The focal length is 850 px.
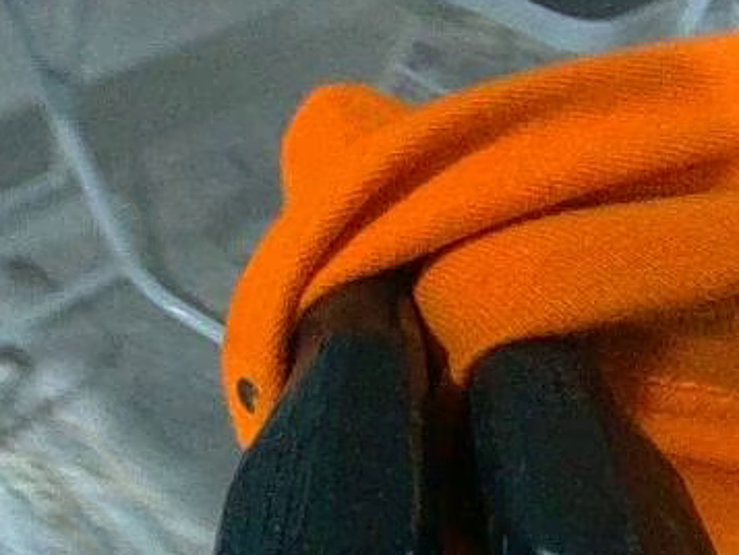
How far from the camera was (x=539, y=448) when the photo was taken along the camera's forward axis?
0.065m

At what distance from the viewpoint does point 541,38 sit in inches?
38.35

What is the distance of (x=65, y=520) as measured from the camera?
89.4 cm

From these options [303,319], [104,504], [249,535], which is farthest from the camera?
[104,504]

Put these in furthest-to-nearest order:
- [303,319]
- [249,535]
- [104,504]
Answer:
[104,504]
[303,319]
[249,535]

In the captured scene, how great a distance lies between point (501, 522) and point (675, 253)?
32mm

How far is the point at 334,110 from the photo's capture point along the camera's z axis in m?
0.105

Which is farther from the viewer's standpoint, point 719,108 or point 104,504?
point 104,504

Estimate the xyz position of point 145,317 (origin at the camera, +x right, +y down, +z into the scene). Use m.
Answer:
(-0.293, 0.053, 1.096)

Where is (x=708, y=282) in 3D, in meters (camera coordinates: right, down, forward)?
(0.032, 0.000, 0.078)

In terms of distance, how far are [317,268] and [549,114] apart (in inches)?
1.09

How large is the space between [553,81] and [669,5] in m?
1.035

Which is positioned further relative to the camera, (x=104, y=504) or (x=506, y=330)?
(x=104, y=504)

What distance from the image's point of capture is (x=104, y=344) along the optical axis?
106.2 cm

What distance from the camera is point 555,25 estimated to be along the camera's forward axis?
957 millimetres

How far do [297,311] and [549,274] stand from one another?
0.086 feet

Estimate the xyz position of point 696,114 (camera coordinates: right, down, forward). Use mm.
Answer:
(32, -16, 81)

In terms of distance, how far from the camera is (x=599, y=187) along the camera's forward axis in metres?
0.082

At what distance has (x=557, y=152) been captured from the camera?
3.20 inches

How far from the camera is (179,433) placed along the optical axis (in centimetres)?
97.3

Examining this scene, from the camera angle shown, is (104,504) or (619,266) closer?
(619,266)

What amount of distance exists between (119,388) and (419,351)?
39.24 inches
